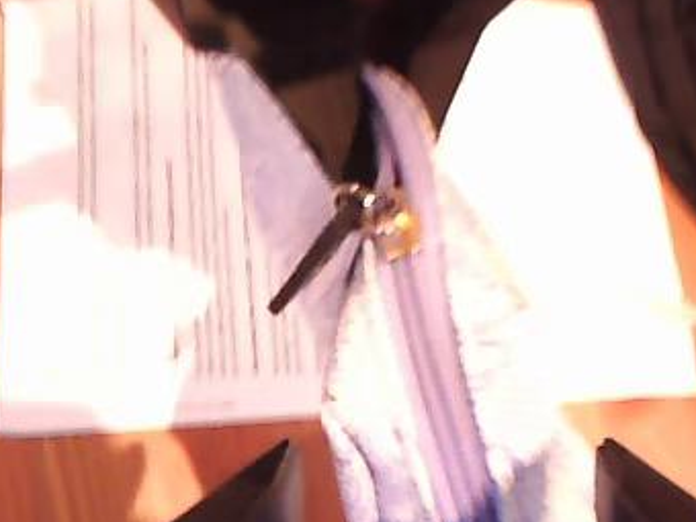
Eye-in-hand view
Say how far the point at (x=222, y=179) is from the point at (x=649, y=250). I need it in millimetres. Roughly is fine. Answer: 209
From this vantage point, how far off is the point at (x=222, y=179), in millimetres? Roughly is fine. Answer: 401
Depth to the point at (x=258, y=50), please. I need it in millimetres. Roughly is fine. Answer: 161
